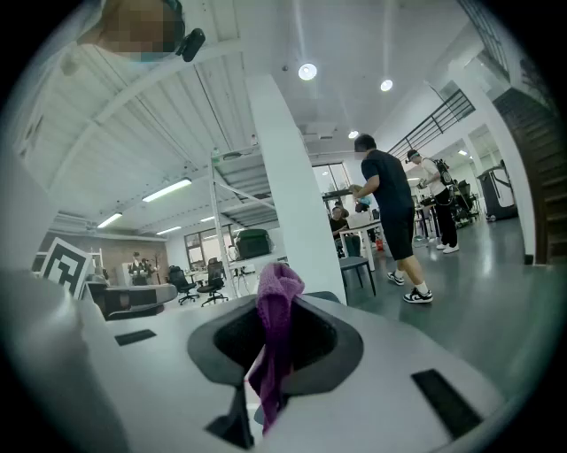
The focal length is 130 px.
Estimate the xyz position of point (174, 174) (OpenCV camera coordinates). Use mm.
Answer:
(-2169, -1120, 2231)

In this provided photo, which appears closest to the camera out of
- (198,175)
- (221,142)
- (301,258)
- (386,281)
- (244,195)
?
(301,258)

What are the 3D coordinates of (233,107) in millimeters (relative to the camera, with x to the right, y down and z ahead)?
(-616, -1596, 1346)

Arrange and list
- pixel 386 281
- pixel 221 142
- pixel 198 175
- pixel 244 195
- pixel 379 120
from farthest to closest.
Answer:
pixel 379 120 → pixel 198 175 → pixel 221 142 → pixel 386 281 → pixel 244 195

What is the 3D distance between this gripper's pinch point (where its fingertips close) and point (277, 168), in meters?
0.770

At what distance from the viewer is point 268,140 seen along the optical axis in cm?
77.6

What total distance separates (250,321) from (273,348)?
0.033 m

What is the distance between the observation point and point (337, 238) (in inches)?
106.29

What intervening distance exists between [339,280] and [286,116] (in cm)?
110.8

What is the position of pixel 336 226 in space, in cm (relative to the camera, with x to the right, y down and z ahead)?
(121.0, -4.6, 279.2)

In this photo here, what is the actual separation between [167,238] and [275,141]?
5.283 m

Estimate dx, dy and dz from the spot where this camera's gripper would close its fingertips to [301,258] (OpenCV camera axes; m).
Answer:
(0.121, 0.108, 0.603)

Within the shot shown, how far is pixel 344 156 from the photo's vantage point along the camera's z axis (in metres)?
5.765

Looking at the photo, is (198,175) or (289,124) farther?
(198,175)

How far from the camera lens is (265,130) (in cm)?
78.5

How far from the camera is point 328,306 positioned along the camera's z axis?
77mm

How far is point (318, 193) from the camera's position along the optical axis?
71.2 cm

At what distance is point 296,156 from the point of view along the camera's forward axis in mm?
743

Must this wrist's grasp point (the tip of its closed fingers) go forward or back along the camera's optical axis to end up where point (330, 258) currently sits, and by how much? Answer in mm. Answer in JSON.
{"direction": "forward", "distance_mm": 576}

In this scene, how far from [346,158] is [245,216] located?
669.0 cm

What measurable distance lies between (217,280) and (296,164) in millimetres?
3030

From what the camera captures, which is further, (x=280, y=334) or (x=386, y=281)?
(x=386, y=281)

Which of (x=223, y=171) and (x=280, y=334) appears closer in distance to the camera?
(x=280, y=334)

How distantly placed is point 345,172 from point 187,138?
6432 mm

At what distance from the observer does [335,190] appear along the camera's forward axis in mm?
5987

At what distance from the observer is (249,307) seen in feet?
0.260

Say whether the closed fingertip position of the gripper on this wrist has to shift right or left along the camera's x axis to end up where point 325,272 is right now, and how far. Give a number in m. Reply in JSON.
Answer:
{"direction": "right", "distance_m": 0.249}
